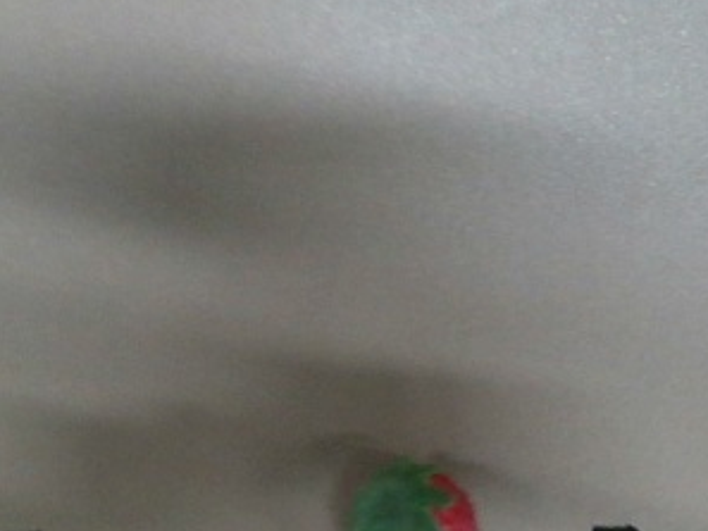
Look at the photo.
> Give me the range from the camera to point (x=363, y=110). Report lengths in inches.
9.0 inches
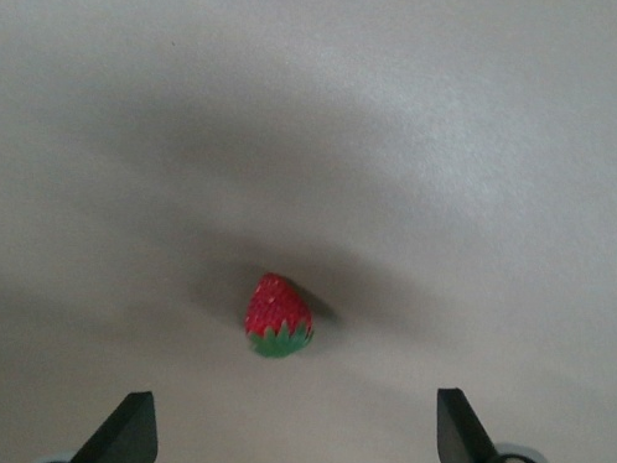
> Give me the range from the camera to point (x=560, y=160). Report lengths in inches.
8.2 inches
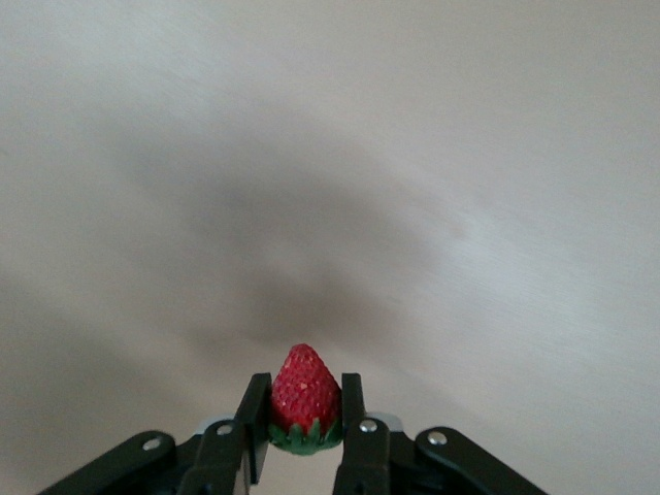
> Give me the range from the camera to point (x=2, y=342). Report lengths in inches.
9.5 inches
